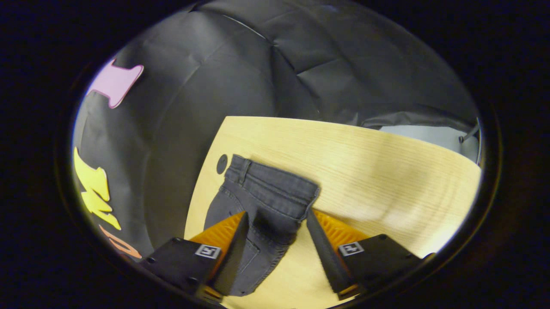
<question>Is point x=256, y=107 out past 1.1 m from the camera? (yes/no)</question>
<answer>no</answer>
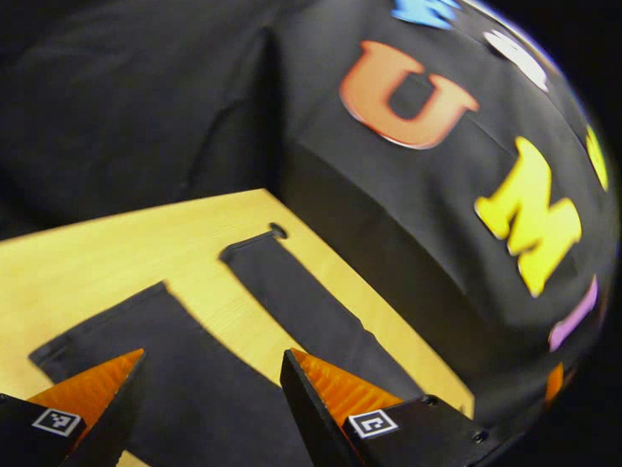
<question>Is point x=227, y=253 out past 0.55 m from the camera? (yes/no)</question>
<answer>no</answer>
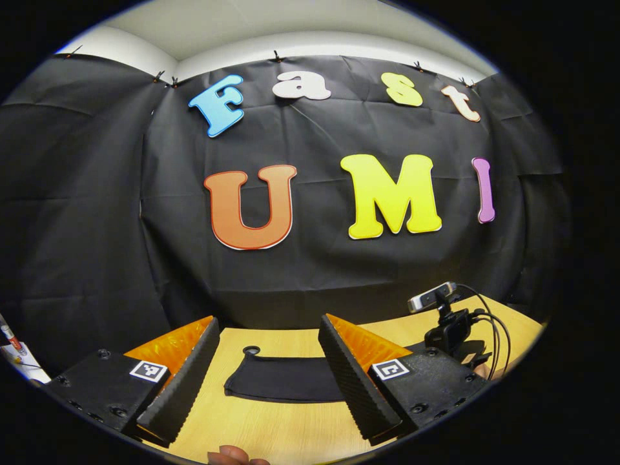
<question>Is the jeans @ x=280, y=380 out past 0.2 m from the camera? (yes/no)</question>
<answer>yes</answer>
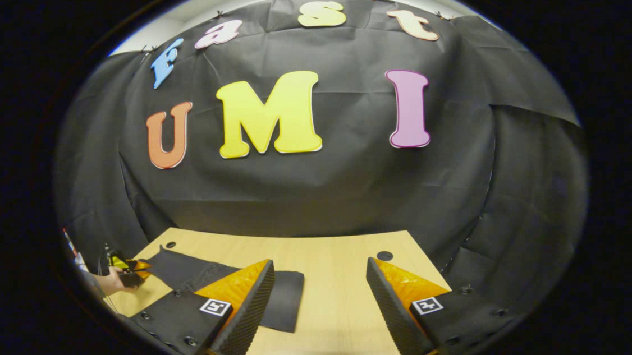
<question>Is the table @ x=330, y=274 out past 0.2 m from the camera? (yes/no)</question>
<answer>yes</answer>
